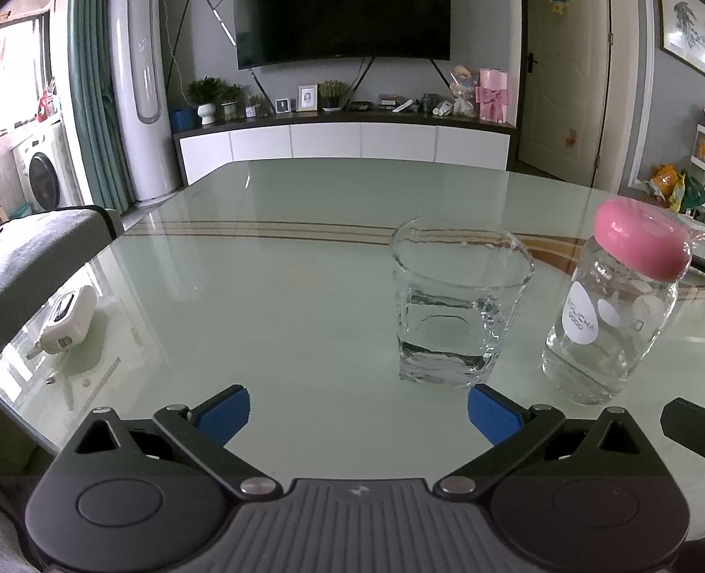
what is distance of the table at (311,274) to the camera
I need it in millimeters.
391
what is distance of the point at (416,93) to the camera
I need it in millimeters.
1754
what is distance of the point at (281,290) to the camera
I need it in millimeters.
365
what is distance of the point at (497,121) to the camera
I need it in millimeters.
1582
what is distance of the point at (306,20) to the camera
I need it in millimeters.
1504
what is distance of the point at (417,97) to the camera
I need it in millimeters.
1762
